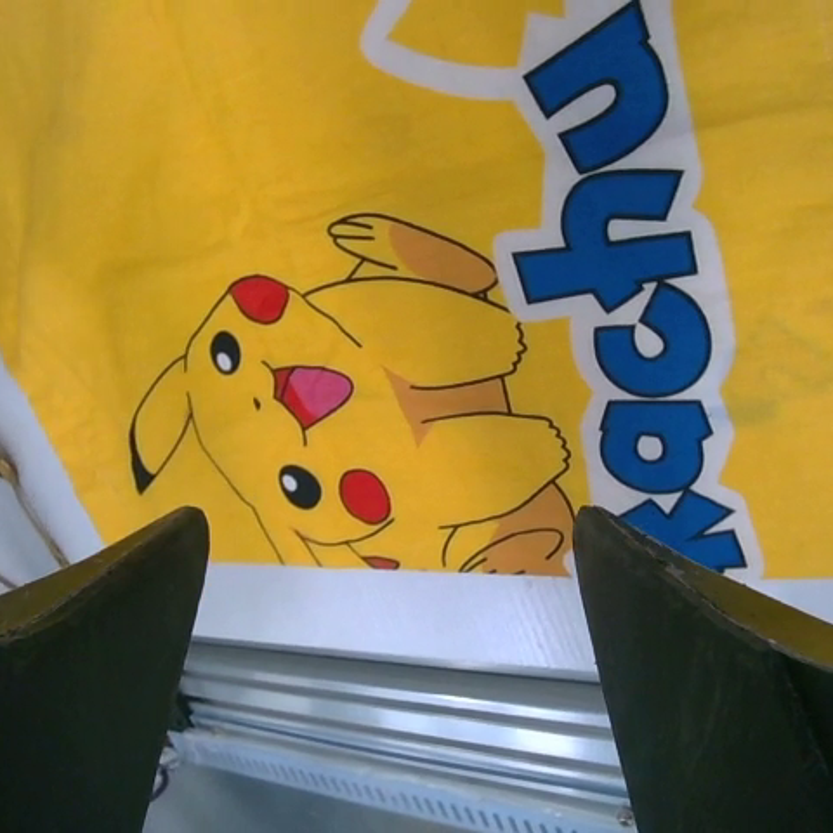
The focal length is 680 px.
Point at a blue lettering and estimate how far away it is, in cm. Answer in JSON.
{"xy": [616, 56], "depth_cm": 22.6}
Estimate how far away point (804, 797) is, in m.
0.067
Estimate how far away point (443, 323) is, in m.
0.301
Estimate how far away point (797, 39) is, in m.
0.203
